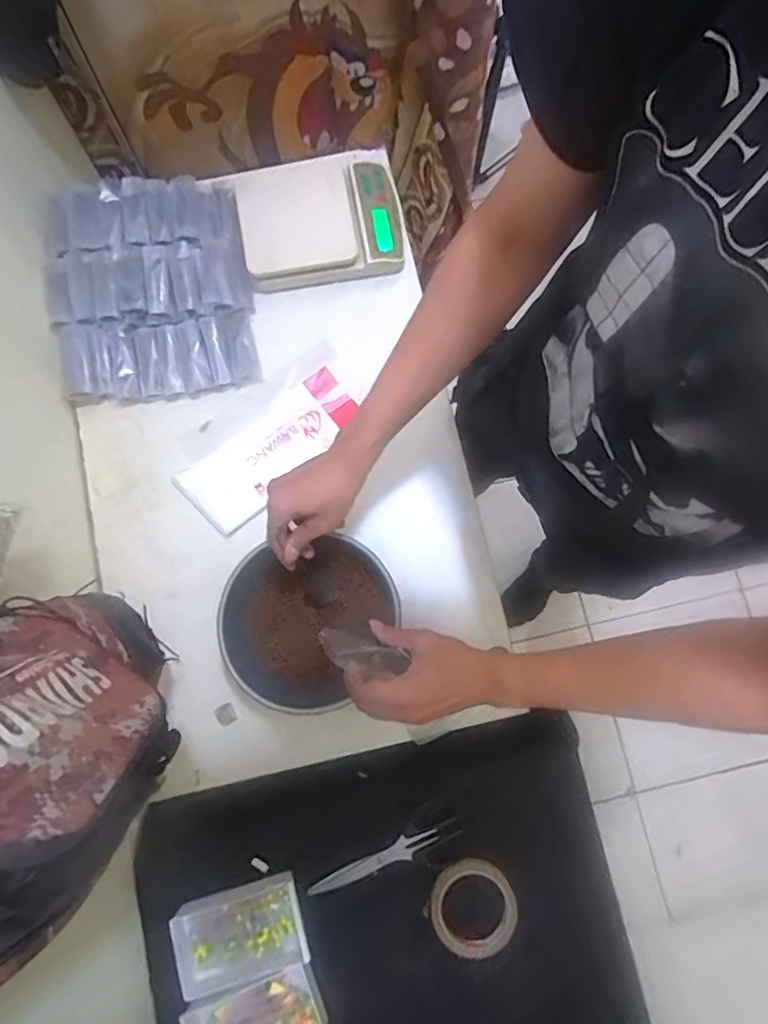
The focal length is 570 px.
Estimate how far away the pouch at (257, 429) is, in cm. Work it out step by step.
Opposite edges: (194, 507), (342, 364)
Physical span ≈ 27.3 cm
Span in pixels = √((342 - 194)² + (507 - 364)²) = 206 px
Depth = focal length · physical span / span in pixels = 570 · 27.3 / 206 = 75.5 cm
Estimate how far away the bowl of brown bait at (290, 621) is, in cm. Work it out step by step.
Opposite edges: (216, 621), (400, 621)
Physical span ≈ 22.0 cm
Span in pixels = 400 - 216 = 184 px
Depth = focal length · physical span / span in pixels = 570 · 22.0 / 184 = 68.2 cm
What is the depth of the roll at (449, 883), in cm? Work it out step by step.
Opposite edges: (473, 857), (473, 961)
Physical span ≈ 11.7 cm
Span in pixels = 961 - 857 = 104 px
Depth = focal length · physical span / span in pixels = 570 · 11.7 / 104 = 64.1 cm
